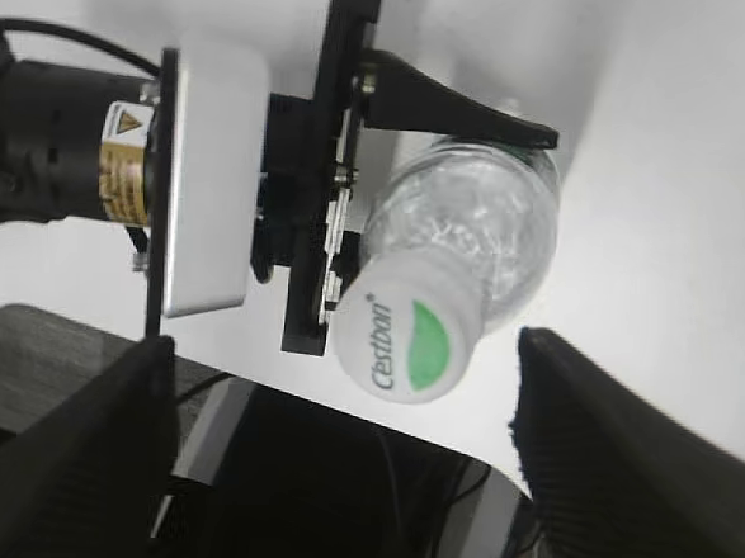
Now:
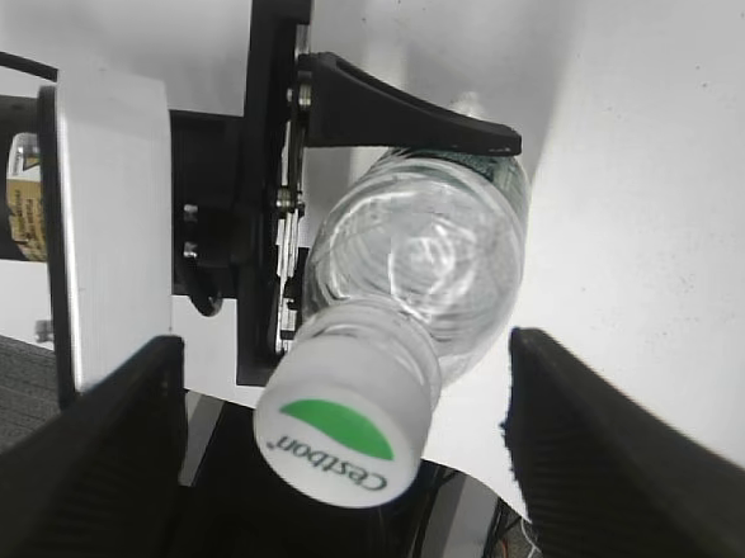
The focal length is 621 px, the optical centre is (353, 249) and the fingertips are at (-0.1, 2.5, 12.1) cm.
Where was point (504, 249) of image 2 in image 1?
[541, 223]
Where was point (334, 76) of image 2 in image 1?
[397, 68]
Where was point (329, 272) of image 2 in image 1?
[381, 229]
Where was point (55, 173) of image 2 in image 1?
[172, 118]
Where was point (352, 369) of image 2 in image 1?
[427, 276]
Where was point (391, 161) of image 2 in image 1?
[442, 145]
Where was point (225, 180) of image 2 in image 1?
[291, 153]
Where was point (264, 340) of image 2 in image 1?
[309, 310]
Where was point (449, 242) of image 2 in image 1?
[494, 212]
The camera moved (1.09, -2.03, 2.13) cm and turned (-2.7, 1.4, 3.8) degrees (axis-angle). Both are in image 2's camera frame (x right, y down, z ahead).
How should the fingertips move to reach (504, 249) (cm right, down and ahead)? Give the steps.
Match in image 1: (541, 223)
Lens distortion: small
With the camera's turn undone = (541, 223) rotated by (2.7, -1.4, -3.8) degrees = (522, 182)
Disparity in y = 182 − 249 = -67 px
Pixels from centre = 182 − 249 = -67 px
Depth = (focal length × move down − pixels from centre × move ahead) ÷ disparity = (621 × (-2.03) − (-67) × 2.13) ÷ (-67) = (-1260.63 − (-142.71)) ÷ (-67) = -1117.92 ÷ (-67) = 16.7 cm
Right of the camera = (x − centre x) × depth ÷ focal length = (504 − 353) × 16.7 ÷ 621 = 4.1 cm
Down from the camera = (y − centre y) × depth ÷ focal length = (249 − 249) × 16.7 ÷ 621 = 0.0 cm
From the fingertips = (right, down, depth) − fingertips = (4.1, 0.0, 16.7) − (-0.1, 2.5, 12.1) = (4.2, -2.5, 4.6) cm
If I closed now, would that point be between the fingertips? no
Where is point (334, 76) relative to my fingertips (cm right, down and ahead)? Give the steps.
Match in image 1: (397, 68)
Lens distortion: small
With the camera's turn undone = (397, 68) rotated by (2.7, -1.4, -3.8) degrees = (369, 34)
Disparity in y = 34 − 76 = -42 px
Pixels from centre = 34 − 249 = -215 px
Depth = (focal length × move down − pixels from centre × move ahead) ÷ disparity = (621 × (-2.03) − (-215) × 2.13) ÷ (-42) = (-1260.63 − (-457.95)) ÷ (-42) = -802.68 ÷ (-42) = 19.1 cm
Right of the camera = (x − centre x) × depth ÷ focal length = (334 − 353) × 19.1 ÷ 621 = -0.6 cm
Down from the camera = (y − centre y) × depth ÷ focal length = (76 − 249) × 19.1 ÷ 621 = -5.3 cm
From the fingertips = (right, down, depth) − fingertips = (-0.6, -5.3, 19.1) − (-0.1, 2.5, 12.1) = (-0.5, -7.8, 7.0) cm
If I closed now, would that point be between the fingertips? no
